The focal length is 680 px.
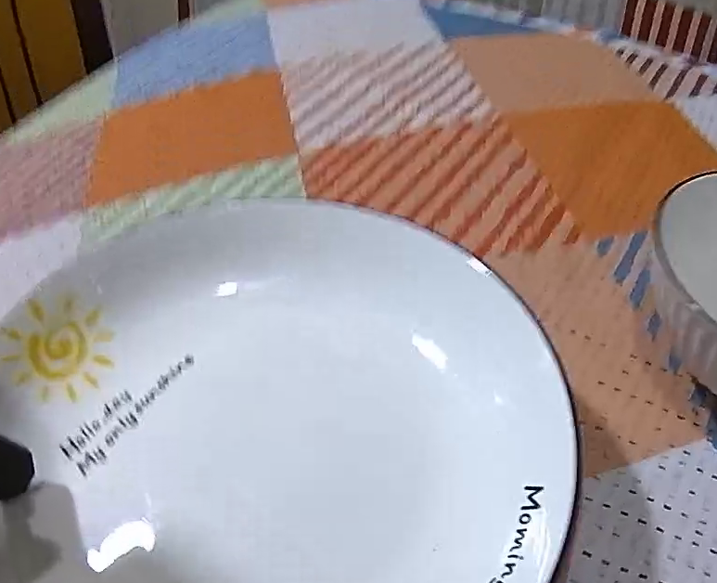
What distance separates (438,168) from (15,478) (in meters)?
0.260

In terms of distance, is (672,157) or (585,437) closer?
(585,437)

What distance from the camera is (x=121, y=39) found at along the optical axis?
1.873 meters

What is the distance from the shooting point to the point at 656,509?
21.3 centimetres

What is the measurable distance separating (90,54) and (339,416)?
60.1cm

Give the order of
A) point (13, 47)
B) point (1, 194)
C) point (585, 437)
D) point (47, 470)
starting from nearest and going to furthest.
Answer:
point (47, 470) < point (585, 437) < point (1, 194) < point (13, 47)

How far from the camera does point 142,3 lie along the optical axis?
173.9cm

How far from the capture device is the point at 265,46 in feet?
1.675

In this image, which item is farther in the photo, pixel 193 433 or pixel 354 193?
pixel 354 193

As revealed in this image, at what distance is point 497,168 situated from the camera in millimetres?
366

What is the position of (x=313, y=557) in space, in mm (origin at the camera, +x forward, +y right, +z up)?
(190, -14, -76)

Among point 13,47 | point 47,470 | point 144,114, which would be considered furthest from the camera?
point 13,47

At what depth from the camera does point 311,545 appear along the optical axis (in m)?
0.194

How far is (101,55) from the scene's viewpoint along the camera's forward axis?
0.673m

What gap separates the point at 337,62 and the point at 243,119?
3.56 inches

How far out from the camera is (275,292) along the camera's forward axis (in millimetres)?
257

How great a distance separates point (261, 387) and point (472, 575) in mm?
101

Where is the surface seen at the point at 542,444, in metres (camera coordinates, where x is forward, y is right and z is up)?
(0.189, 0.052, -0.043)

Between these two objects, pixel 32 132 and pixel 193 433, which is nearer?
pixel 193 433

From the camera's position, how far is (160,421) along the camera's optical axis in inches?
8.92

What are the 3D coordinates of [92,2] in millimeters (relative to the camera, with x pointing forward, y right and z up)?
(640, -282, 309)

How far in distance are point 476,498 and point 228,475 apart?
0.079 metres

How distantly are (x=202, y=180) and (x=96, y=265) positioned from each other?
0.140 meters
